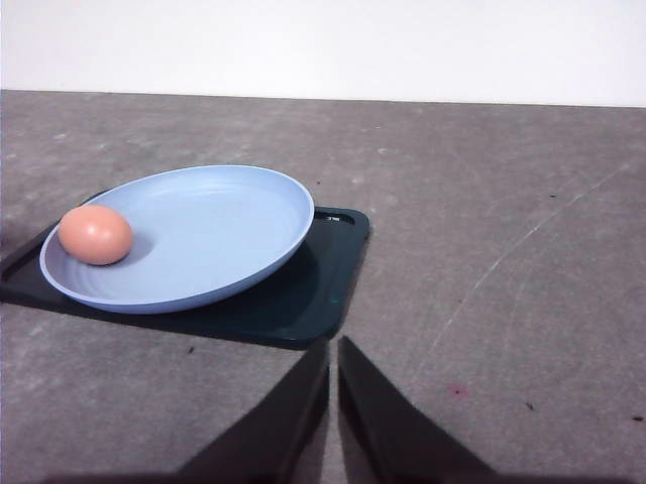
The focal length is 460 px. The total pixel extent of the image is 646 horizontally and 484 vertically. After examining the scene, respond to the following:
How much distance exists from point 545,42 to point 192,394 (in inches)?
24.89

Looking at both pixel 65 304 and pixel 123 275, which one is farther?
pixel 123 275

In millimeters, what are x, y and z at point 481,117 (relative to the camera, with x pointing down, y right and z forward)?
(-169, 206, 628)

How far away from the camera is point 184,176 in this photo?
1.396 feet

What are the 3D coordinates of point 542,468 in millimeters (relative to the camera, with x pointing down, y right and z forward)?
(106, 98, 214)

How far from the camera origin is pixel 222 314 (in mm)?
300

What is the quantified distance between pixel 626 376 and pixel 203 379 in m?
0.239

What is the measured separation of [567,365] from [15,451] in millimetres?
298

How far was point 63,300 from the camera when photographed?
12.35 inches

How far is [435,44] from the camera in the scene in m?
0.651

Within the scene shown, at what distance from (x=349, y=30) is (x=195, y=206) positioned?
15.76 inches

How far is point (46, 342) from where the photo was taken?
29.0 cm

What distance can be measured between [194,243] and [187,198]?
7.2 cm

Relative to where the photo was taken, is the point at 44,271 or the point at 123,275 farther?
the point at 123,275

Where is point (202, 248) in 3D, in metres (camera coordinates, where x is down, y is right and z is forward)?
(0.006, -0.101, 0.358)

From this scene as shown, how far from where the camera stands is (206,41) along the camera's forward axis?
27.80 inches

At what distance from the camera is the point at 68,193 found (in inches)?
18.31

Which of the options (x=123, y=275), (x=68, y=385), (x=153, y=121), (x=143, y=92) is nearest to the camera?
(x=68, y=385)

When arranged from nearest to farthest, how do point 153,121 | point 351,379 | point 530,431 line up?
point 351,379 < point 530,431 < point 153,121

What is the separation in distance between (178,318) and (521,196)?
326 mm

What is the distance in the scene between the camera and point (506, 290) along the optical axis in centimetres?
32.1

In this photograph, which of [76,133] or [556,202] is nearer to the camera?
[556,202]

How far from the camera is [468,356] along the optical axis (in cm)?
27.2
